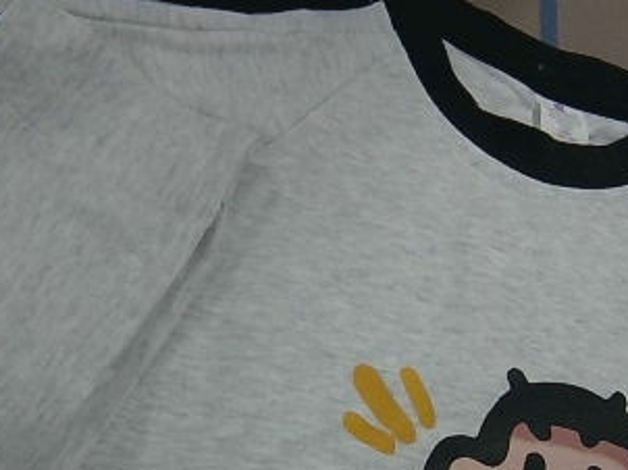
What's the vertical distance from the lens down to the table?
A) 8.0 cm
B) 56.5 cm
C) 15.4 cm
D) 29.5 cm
D)

